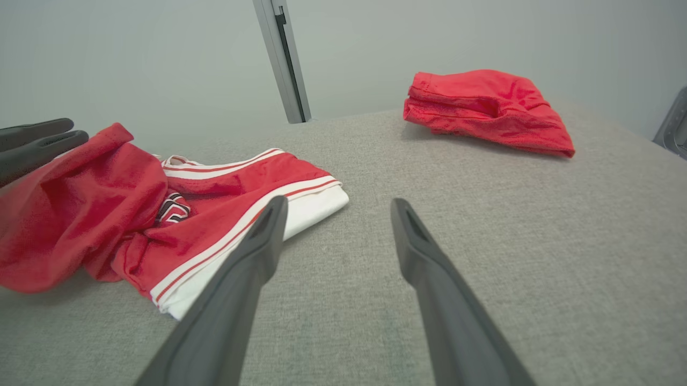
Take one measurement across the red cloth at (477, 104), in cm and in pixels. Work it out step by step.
Physical size ≈ 14.3 cm
Edges: (408, 91), (561, 120)
Size in pixels = √((561 - 408)² + (120 - 91)²) = 156 px
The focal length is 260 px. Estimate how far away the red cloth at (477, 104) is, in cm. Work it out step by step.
Depth = focal length · physical size / size in pixels = 260 · 14.3 / 156 = 23.8 cm
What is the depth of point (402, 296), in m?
0.16
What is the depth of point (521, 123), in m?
0.23
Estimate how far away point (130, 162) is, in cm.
21.7
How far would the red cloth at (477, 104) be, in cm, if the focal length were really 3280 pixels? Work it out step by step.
Depth = focal length · physical size / size in pixels = 3280 · 14.3 / 156 = 300.7 cm
